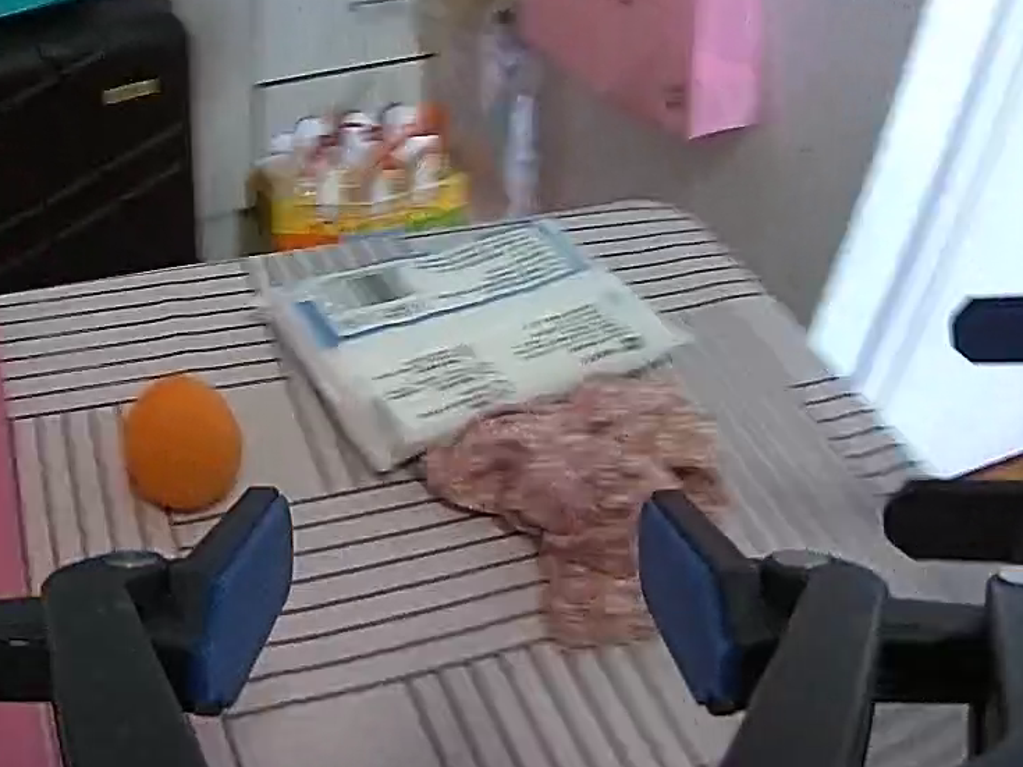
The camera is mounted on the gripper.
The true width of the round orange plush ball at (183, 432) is 3.9 cm.
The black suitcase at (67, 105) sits 89.8 cm from the camera.
